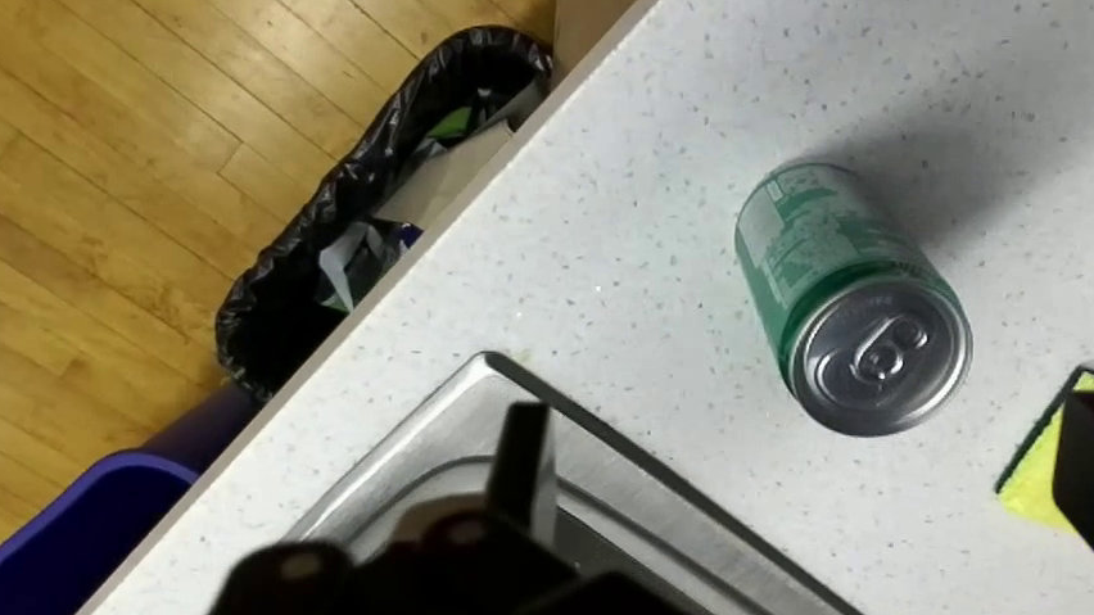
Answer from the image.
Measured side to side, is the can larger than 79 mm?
Nope.
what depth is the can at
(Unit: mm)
271 mm.
